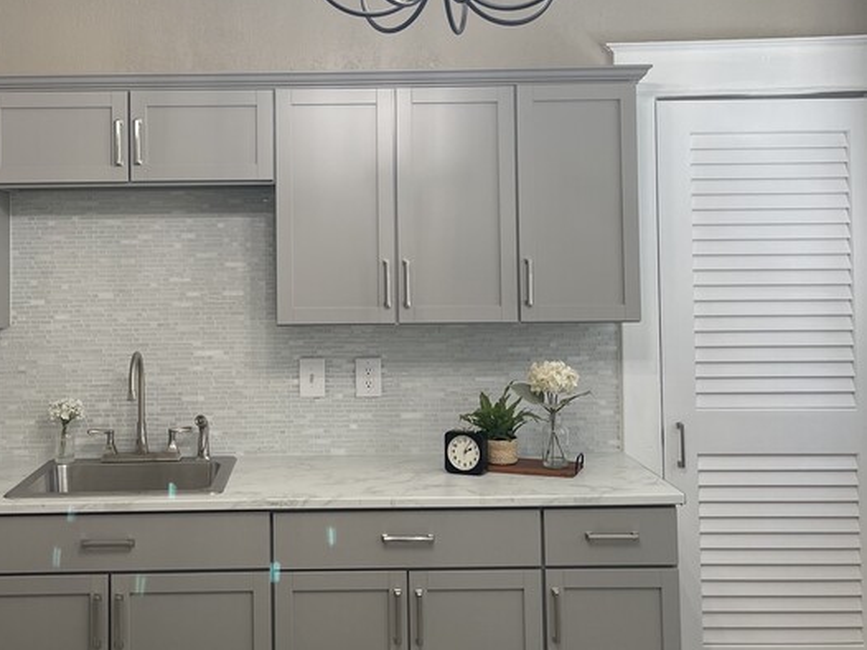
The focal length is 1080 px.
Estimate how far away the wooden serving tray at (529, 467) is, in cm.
333.2
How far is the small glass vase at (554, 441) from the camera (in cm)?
338.5
